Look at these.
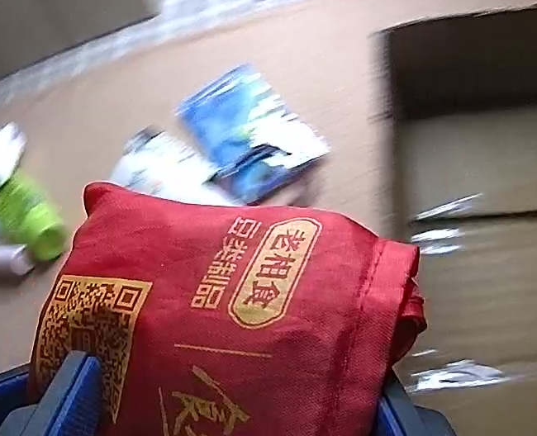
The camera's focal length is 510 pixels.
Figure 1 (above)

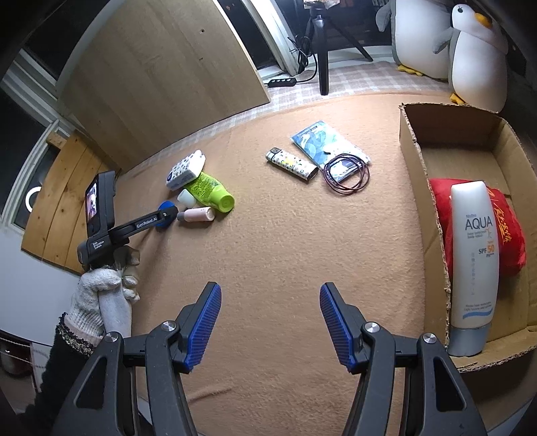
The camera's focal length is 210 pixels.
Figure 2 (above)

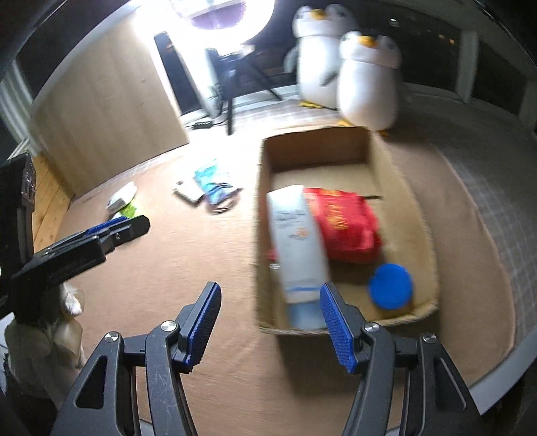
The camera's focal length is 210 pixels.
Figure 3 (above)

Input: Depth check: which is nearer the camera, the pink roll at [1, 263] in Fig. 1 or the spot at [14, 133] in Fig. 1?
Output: pink roll at [1, 263] in Fig. 1
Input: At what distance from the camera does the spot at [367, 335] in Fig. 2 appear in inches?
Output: 2.7
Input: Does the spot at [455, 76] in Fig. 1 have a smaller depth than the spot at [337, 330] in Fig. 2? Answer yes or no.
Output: no
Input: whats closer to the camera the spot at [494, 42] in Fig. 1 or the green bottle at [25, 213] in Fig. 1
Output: spot at [494, 42] in Fig. 1
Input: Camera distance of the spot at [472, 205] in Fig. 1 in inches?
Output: 10.2
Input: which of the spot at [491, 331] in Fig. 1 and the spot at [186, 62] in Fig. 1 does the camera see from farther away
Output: spot at [186, 62] in Fig. 1
